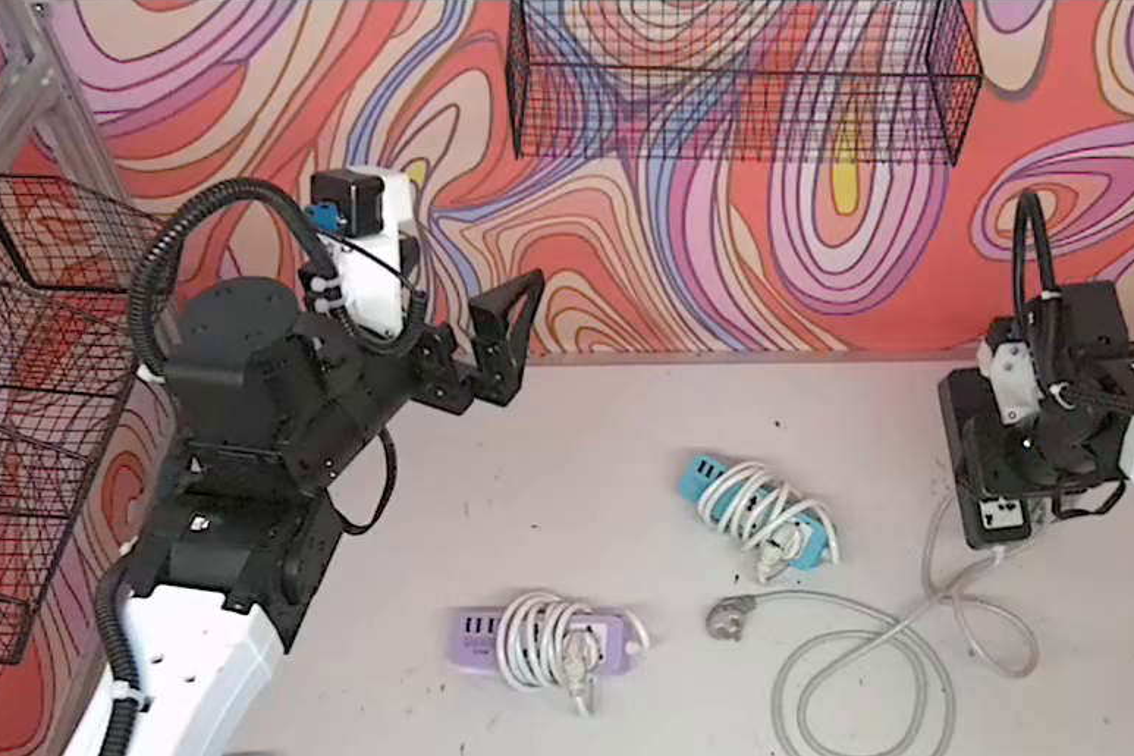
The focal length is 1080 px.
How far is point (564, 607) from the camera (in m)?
0.940
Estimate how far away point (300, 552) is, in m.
0.524
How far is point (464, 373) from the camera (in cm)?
63.2
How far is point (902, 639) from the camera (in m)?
0.990
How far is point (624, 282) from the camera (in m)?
1.188
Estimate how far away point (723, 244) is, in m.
1.154
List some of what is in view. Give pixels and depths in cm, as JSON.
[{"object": "blue power strip with cord", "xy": [785, 533], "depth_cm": 99.7}, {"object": "purple power strip with cord", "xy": [544, 642], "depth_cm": 92.0}]
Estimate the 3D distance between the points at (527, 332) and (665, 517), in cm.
45.9
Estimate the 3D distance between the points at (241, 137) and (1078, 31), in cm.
79.7
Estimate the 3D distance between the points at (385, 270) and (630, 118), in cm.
56.4
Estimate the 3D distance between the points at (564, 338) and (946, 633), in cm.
54.0
